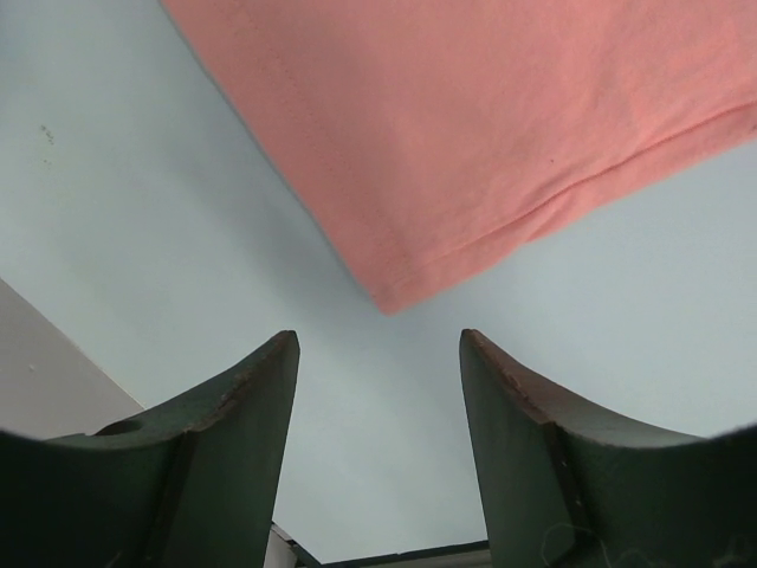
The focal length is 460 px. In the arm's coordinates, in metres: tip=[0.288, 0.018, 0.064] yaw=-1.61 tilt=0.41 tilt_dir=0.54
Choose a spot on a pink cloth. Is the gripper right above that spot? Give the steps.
Pink cloth: at (442, 130)
Spot straight below the gripper: (406, 267)
Offset right in the picture ≈ 0.012 m
Offset up in the picture ≈ 0.057 m
Picture right, in the arm's axes = (cos(yaw), sin(yaw)) = (cos(-1.61), sin(-1.61)) = (-0.039, -0.999)
Picture up, in the arm's axes = (-sin(yaw), cos(yaw)) = (0.999, -0.039)
Move = offset right × picture right + offset up × picture up = 0.012 × (-0.039, -0.999) + 0.057 × (0.999, -0.039) = (0.056, -0.014) m
New position = tip + move = (0.288, 0.018) + (0.056, -0.014) = (0.344, 0.004) m
Length of the move = √(0.056² + (-0.014)²) = 0.058 m
Lined up (within 0.02 m)? 0.058 ≥ 0.02, so no
